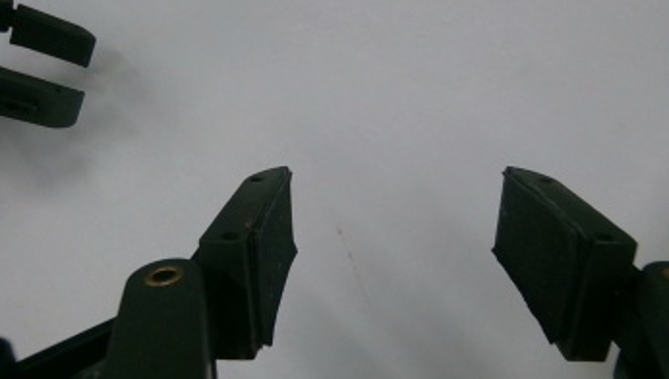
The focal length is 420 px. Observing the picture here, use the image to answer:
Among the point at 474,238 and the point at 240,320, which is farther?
the point at 474,238

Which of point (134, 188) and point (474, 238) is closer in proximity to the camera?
point (474, 238)

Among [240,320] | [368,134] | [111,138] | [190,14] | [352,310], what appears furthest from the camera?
[190,14]

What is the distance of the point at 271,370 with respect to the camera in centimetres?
16.8

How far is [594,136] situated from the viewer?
0.211 meters

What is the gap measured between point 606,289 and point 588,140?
0.170 meters

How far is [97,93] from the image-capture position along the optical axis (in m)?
0.275

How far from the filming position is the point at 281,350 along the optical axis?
0.171 meters

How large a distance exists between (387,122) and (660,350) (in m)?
0.186

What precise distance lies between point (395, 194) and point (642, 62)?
174mm

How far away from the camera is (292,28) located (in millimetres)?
291

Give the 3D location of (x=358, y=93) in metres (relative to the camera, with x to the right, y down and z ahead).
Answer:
(0.015, -0.057, 0.247)

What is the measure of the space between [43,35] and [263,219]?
0.256 m

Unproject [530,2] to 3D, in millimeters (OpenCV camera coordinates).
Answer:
(135, -129, 278)

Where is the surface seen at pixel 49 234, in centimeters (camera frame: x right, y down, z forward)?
(-14.1, 2.2, 21.6)

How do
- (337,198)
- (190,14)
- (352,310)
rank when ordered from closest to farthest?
(352,310) → (337,198) → (190,14)

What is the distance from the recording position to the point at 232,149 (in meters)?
0.234

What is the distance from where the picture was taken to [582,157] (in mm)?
205

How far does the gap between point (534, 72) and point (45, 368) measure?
10.15 inches

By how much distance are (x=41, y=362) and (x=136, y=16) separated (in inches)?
12.59

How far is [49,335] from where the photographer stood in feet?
0.609

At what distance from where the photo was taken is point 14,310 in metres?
0.194

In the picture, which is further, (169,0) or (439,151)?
(169,0)
